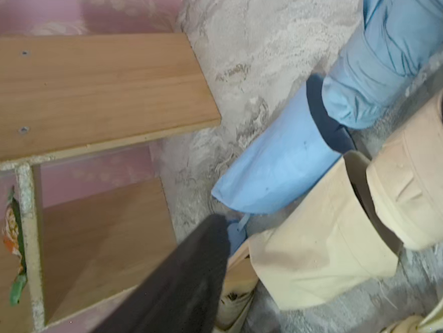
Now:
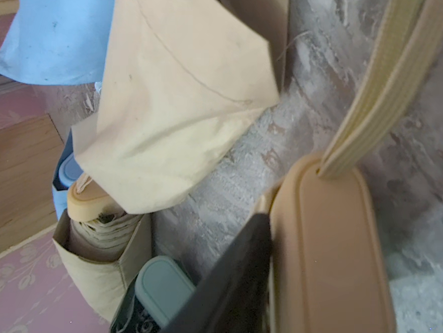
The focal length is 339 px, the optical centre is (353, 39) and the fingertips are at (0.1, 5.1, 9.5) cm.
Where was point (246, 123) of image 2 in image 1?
[369, 278]
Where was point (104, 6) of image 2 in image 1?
[297, 187]
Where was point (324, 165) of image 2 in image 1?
[422, 328]
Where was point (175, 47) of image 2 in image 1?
[352, 244]
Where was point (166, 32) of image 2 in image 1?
[349, 236]
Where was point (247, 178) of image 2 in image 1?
[354, 304]
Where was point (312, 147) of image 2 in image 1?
[406, 303]
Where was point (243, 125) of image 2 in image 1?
[367, 279]
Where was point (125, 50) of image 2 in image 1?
[316, 228]
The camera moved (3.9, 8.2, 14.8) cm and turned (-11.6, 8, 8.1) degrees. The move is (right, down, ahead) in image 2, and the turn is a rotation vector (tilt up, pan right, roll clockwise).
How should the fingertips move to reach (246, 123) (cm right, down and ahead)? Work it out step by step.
Same point in image 1: (369, 278)
Lens distortion: small
With the camera's turn undone = (369, 278) rotated by (11.6, -8, -8.1) degrees = (348, 186)
Shift in x = 348 - 246 = 102 px
Pixels from centre = 348 - 353 = -5 px
Depth = (focal length · move right - pixels from centre · move ahead) / shift = (339 · 3.9 - (-5) · 14.8) / 102 = (1322.1 - (-74)) / 102 = 1396.1 / 102 = 13.7 cm
Right of the camera ≈ -4.3 cm
Down from the camera ≈ 3.1 cm
From the fingertips = (right, down, depth) - fingertips = (-4.3, 3.1, 13.7) - (0.1, 5.1, 9.5) = (-4.4, -2.0, 4.2) cm
Between the fingers? no
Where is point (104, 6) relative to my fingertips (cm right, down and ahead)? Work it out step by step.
Same point in image 1: (297, 187)
Lens distortion: small
With the camera's turn undone = (297, 187) rotated by (11.6, -8, -8.1) degrees = (269, 123)
Shift in x = 269 - 104 = 165 px
Pixels from centre = 269 - 353 = -84 px
Depth = (focal length · move right - pixels from centre · move ahead) / shift = (339 · 3.9 - (-84) · 14.8) / 165 = (1322.1 - (-1243.2)) / 165 = 2565.3 / 165 = 15.5 cm
Right of the camera = (x - centre x) · depth / focal length = (104 - 353) · 15.5 / 339 = -11.4 cm
Down from the camera = (y - centre y) · depth / focal length = (6 - 39) · 15.5 / 339 = -1.5 cm
From the fingertips = (right, down, depth) - fingertips = (-11.4, -1.5, 15.5) - (0.1, 5.1, 9.5) = (-11.5, -6.6, 6.0) cm
Between the fingers? no
